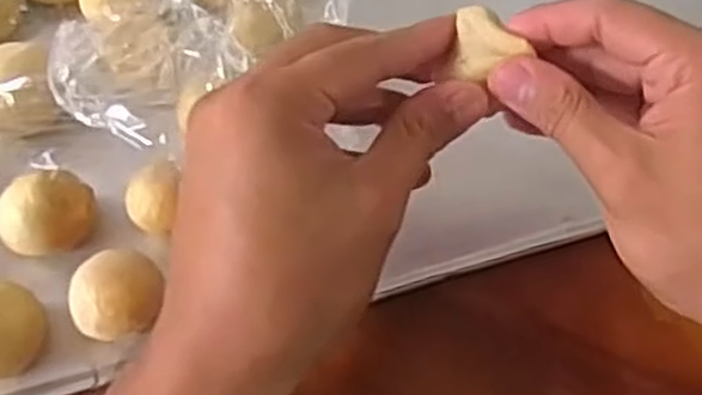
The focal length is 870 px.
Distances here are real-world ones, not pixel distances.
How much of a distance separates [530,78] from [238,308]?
4.99 inches

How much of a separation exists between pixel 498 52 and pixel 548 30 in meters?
0.020

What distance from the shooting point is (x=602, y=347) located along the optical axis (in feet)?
1.179

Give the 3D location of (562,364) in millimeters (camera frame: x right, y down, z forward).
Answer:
(87, 68, 357)

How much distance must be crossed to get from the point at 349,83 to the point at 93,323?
0.455 feet

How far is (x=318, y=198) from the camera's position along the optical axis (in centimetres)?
28.0

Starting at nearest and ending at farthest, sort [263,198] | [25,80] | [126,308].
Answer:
[263,198] < [126,308] < [25,80]

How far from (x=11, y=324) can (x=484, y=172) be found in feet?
0.659

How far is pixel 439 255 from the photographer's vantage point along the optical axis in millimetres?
376

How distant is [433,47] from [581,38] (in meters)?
0.056

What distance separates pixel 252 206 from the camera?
0.277 metres

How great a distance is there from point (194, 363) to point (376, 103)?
0.124 metres

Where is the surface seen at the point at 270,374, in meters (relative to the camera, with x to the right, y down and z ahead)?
(-0.023, 0.052, 0.279)

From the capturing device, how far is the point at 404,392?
35.6cm

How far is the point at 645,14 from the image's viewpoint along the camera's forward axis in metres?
0.287

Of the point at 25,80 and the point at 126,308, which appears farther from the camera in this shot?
the point at 25,80

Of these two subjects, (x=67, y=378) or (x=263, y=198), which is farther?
(x=67, y=378)

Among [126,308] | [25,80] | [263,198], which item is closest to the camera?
[263,198]

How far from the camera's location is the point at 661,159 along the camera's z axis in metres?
0.273

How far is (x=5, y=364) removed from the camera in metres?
0.353

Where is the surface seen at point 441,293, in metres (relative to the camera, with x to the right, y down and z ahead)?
(0.039, 0.039, 0.368)

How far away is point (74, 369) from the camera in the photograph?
365mm
